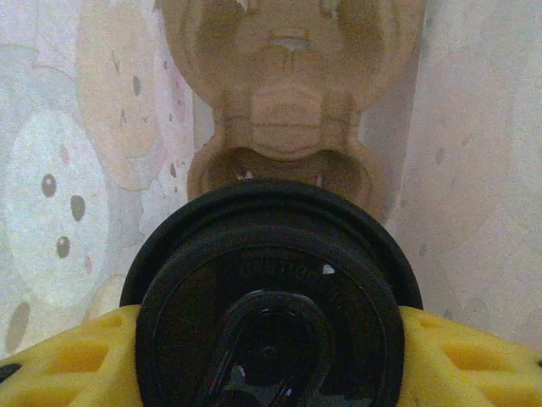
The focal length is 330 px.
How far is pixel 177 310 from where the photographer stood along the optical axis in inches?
3.12

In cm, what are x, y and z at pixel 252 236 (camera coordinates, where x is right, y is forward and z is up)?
(-0.5, 7.9, -0.8)

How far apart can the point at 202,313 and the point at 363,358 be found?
41 millimetres

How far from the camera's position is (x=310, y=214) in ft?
0.31

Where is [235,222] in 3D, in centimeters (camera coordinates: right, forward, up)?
(-1.0, 8.6, -0.6)

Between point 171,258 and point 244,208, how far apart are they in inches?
0.97

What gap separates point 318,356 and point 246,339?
0.059ft

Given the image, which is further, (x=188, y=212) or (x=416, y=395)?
(x=188, y=212)

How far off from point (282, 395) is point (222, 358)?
0.02 meters

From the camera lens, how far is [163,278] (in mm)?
78

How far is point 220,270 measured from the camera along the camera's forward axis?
0.08 metres

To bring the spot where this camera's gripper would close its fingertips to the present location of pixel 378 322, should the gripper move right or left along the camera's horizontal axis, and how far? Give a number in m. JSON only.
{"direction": "right", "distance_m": 0.025}

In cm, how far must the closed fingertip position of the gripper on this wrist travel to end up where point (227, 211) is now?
3.5

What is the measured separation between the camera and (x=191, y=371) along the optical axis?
0.262 ft

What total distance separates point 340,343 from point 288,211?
0.121 feet

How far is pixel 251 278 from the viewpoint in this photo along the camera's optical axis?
8.1 cm

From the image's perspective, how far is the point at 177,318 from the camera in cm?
7.9

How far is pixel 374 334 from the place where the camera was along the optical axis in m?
0.08

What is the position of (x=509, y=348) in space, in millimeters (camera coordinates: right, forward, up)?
(49, 68, -31)

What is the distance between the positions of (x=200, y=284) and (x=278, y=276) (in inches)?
0.74

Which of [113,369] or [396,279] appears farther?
[396,279]

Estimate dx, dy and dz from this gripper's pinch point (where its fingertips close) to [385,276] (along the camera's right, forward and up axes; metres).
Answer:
(0.032, 0.002, 0.013)

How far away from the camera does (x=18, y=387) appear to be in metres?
0.06
